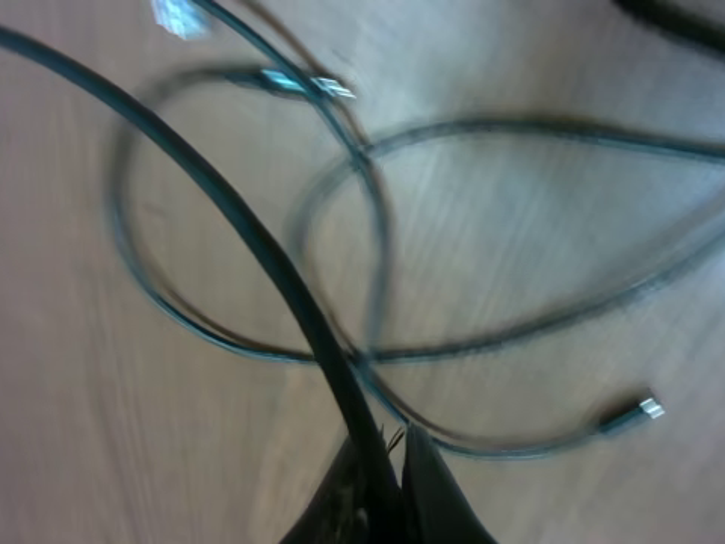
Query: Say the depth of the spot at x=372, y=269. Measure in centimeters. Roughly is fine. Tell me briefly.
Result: Approximately 22 cm.
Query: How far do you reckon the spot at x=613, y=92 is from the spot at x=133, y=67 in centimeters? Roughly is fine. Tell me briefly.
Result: Approximately 19 cm.
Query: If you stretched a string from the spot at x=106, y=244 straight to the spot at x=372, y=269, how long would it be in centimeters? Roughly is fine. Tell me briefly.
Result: Close to 14 cm.
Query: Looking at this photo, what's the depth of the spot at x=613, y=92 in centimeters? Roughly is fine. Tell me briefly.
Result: Roughly 16 cm from the viewpoint.
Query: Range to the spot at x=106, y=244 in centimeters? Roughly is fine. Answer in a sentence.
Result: That's 26 cm.
